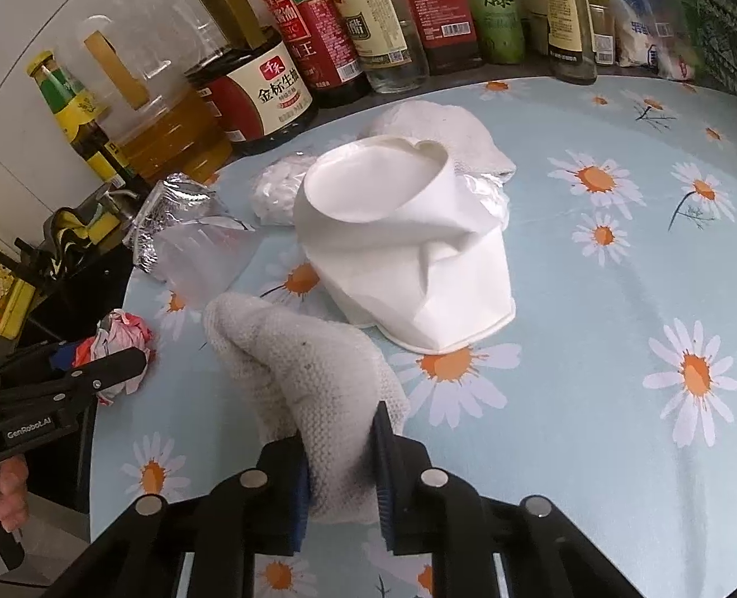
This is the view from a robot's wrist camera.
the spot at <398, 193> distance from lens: 10.2 cm
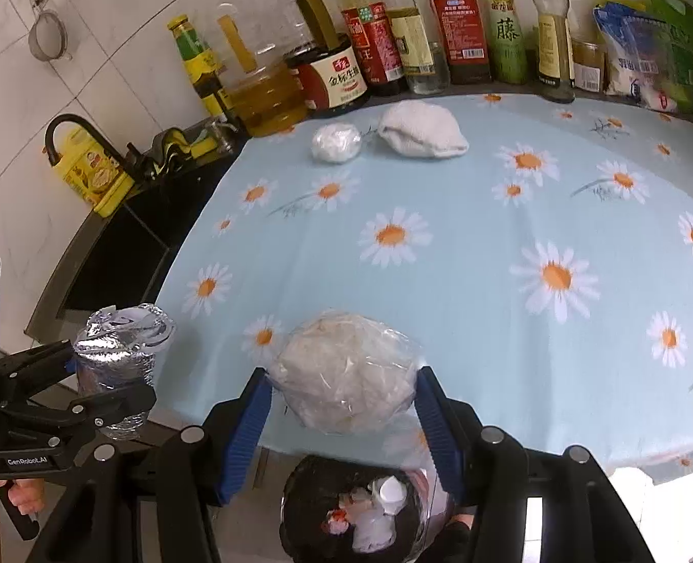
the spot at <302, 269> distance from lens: 25.5 cm
